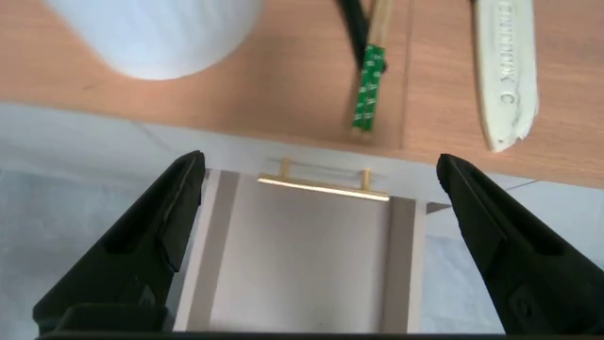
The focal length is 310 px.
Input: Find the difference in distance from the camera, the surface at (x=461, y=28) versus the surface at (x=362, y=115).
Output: 4.8 centimeters
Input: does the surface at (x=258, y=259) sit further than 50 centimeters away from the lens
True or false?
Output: true
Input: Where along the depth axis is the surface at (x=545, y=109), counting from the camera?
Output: 26.1 centimeters
